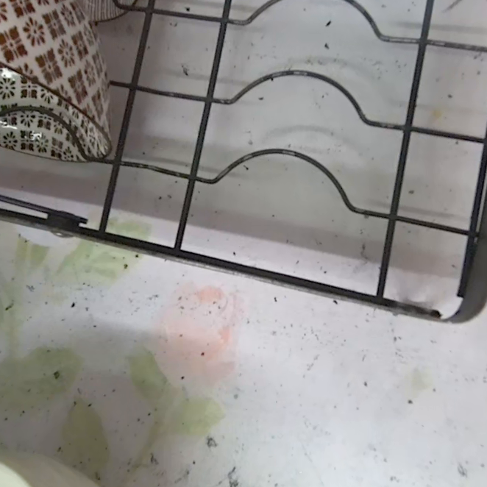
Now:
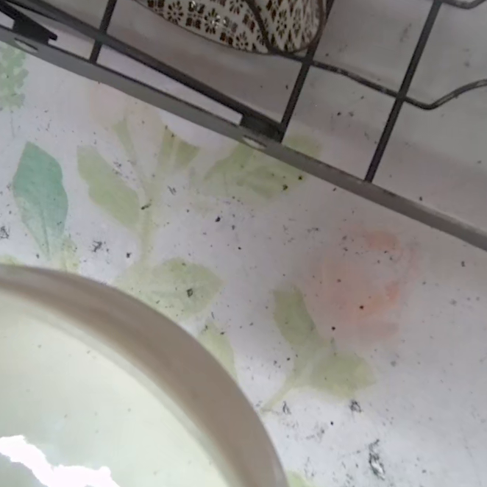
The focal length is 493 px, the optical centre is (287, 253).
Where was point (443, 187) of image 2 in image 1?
[249, 240]
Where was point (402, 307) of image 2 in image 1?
[234, 347]
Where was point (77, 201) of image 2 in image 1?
out of view
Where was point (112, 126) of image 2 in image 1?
out of view
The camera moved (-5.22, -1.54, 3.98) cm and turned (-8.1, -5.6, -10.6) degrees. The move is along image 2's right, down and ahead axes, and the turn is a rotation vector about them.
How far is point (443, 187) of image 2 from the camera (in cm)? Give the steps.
In image 1: (249, 240)
Lens distortion: small
With the camera's turn undone = (249, 240) rotated by (8.1, 5.6, 10.6) degrees = (306, 168)
Disparity in x = 306 − 443 = -137 px
Pixels from centre = 306 − 287 = 19 px
Depth = (focal length × move right − pixels from centre × move ahead) / disparity = (493 × (-5.22) − 19 × 3.98) / (-137) = (-2573.46 − 75.62) / (-137) = -2649.08 / (-137) = 19.3 cm
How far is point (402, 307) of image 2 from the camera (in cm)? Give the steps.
In image 1: (234, 347)
Lens distortion: small, but non-square pixels can throw off triangulation
Estimated depth ≈ 19.9 cm
